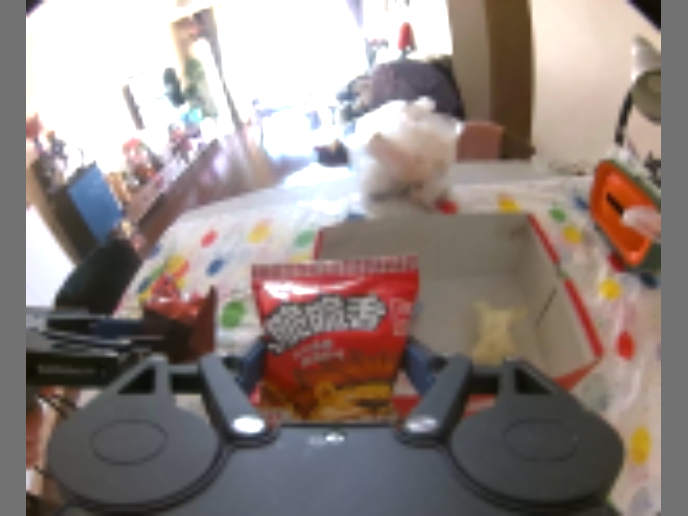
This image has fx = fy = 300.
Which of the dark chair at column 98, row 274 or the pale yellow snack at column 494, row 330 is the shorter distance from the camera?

pale yellow snack

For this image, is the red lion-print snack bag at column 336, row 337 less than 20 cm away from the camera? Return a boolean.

True

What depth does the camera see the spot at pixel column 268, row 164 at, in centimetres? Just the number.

291.4

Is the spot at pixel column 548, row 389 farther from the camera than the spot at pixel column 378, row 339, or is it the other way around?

spot at pixel column 378, row 339

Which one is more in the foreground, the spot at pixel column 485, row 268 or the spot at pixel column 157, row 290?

spot at pixel column 485, row 268

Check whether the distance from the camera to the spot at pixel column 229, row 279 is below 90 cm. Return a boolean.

True

